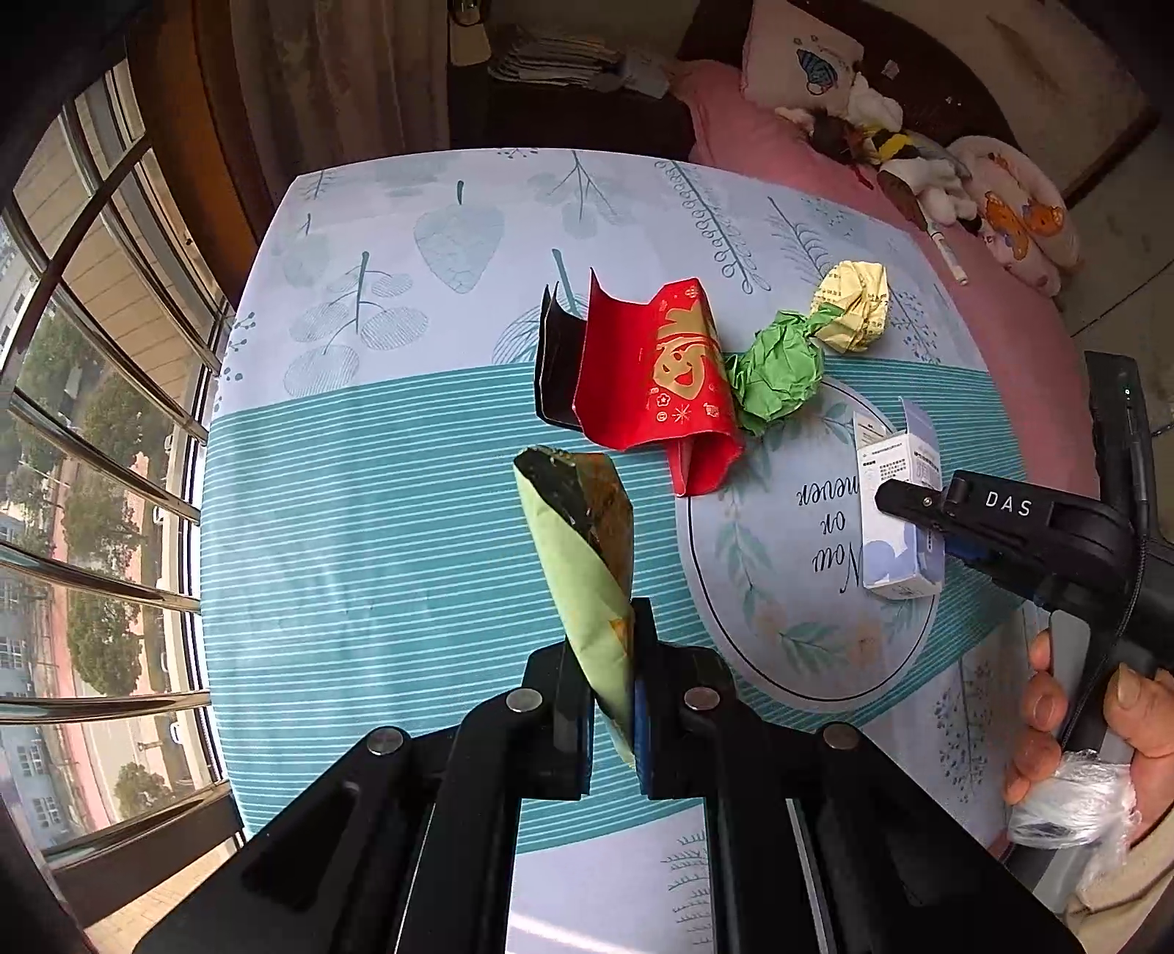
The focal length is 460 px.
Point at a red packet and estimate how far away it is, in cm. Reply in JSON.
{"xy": [650, 372], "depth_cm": 19.2}
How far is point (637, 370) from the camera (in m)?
0.197
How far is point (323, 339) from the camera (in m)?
0.204
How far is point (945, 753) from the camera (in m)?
0.212
